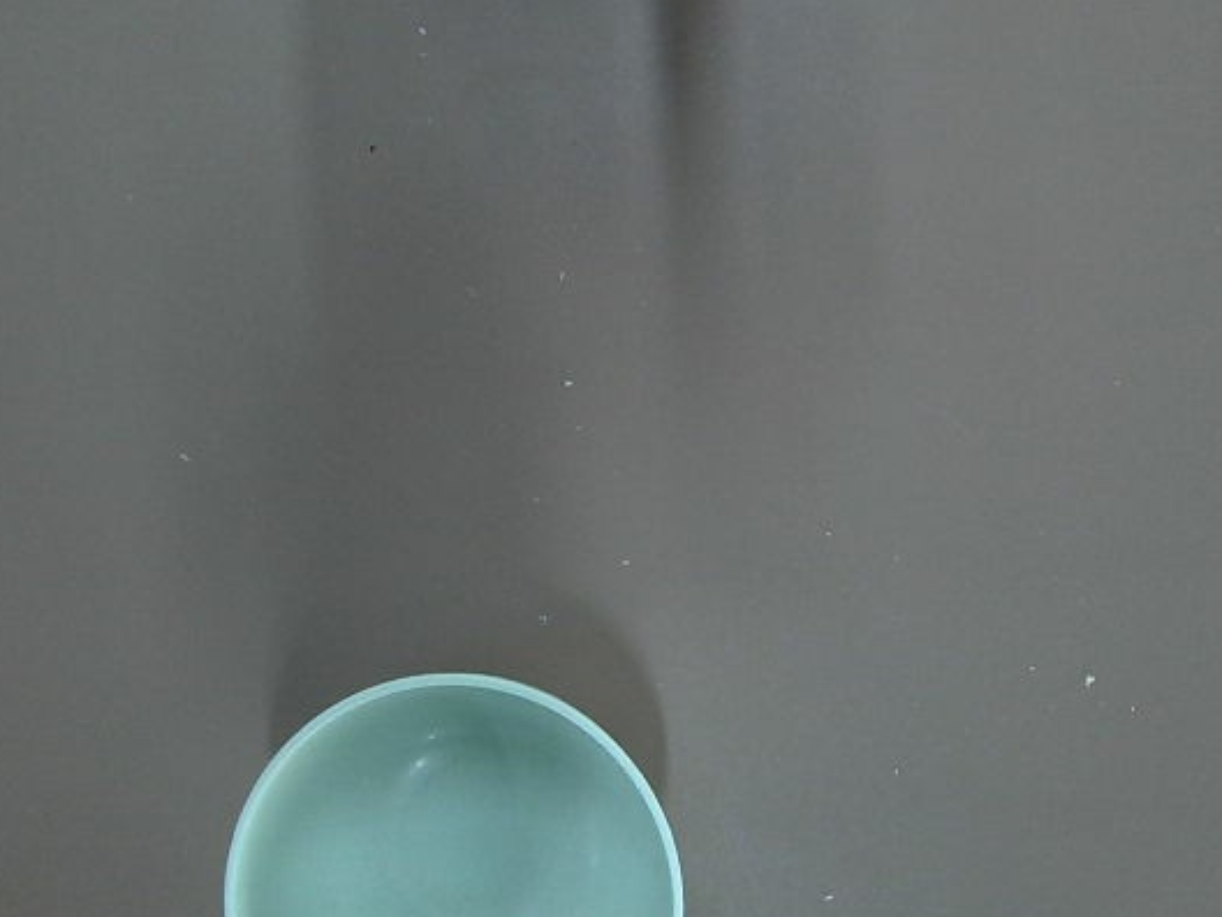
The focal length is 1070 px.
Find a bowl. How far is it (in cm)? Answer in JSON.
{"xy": [452, 848], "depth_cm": 36.7}
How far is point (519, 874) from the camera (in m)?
0.365
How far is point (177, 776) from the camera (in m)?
0.373
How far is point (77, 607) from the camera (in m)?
0.373
